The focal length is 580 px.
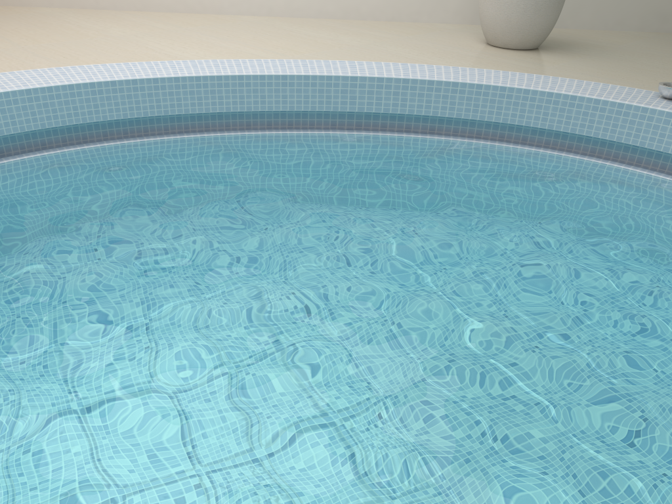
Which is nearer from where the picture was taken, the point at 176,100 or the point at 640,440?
the point at 640,440

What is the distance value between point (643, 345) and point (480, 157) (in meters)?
1.56

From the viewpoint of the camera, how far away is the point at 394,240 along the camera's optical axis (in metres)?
2.30

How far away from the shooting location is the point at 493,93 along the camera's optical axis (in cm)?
317

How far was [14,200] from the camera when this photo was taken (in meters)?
2.46

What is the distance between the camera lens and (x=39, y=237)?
7.23ft

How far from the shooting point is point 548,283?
207 cm

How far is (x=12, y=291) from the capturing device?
6.22ft

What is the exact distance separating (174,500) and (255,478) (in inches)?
7.1

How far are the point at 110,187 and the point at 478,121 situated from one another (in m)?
2.04

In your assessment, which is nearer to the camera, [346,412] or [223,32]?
[346,412]

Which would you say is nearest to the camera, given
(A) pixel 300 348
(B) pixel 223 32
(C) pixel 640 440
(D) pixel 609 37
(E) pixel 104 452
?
(E) pixel 104 452

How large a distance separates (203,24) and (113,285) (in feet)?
11.4

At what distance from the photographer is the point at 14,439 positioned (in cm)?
138

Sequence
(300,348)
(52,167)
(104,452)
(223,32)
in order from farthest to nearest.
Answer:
(223,32) → (52,167) → (300,348) → (104,452)

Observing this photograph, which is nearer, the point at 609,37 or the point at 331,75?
the point at 331,75

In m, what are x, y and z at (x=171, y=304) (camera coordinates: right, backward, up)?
(-0.53, -1.87, -0.17)

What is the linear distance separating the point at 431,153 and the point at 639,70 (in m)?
1.89

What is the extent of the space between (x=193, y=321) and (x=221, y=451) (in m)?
0.52

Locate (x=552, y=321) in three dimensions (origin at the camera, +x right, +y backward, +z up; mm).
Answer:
(697, -1876, -223)

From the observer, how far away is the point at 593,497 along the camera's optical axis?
51.5 inches

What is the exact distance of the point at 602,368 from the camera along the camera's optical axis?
1.69m

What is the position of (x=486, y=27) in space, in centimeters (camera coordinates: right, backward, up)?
(114, -441, 170)
